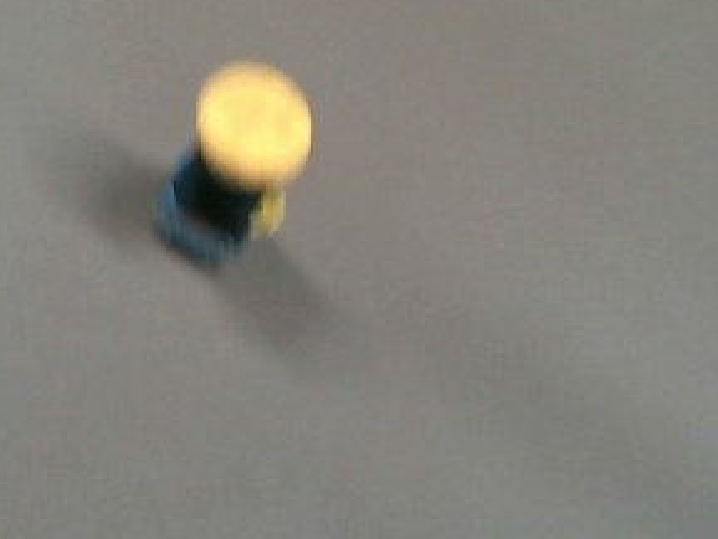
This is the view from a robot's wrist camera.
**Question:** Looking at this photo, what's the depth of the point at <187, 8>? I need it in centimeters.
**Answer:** About 40.4 centimeters.

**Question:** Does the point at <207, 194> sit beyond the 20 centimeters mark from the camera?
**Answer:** Yep.

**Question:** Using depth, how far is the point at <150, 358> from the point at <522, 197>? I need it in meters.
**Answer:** About 0.178 meters.

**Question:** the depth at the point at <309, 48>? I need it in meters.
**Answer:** About 0.418 meters.

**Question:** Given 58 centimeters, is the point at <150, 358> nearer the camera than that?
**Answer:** Yep.

